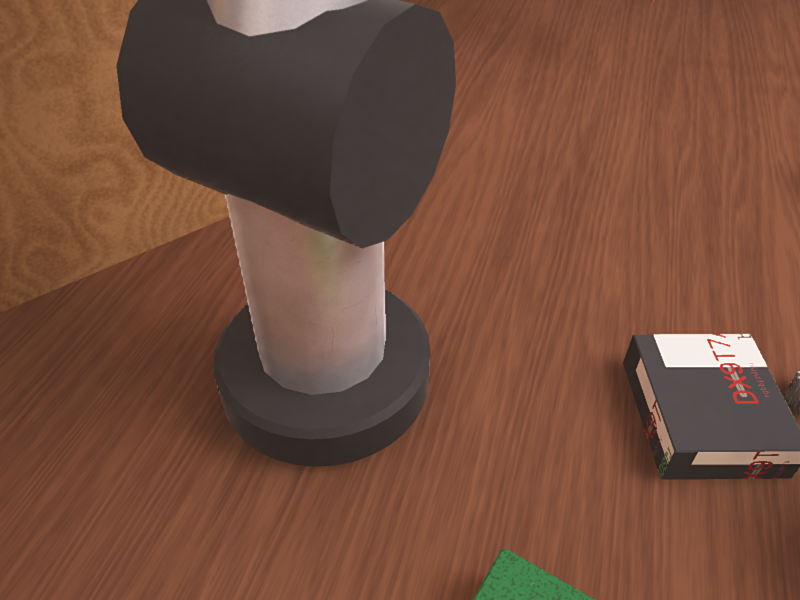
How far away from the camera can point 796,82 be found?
0.746 metres

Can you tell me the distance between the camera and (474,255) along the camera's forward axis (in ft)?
1.740

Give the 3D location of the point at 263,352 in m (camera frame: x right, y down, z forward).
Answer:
(-0.077, 0.030, 0.383)

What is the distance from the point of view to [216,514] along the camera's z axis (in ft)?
1.216

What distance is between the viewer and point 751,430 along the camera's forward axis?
0.377 meters

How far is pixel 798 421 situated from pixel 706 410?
7.7 centimetres

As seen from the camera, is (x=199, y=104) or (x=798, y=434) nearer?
(x=199, y=104)

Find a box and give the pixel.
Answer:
(711, 408)

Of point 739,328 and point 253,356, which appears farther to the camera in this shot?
point 739,328

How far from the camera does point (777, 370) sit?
1.466 feet

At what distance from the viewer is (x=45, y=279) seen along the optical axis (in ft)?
1.610

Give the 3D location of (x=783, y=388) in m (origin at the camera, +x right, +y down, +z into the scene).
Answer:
(0.247, 0.057, 0.436)

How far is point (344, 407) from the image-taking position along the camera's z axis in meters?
0.380

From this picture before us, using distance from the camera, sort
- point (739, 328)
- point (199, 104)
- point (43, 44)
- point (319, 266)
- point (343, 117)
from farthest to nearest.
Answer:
point (739, 328) → point (43, 44) → point (319, 266) → point (199, 104) → point (343, 117)

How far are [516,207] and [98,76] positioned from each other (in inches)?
13.06

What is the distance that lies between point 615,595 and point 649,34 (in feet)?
2.356

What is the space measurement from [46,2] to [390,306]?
27.1 cm

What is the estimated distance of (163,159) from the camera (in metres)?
0.302
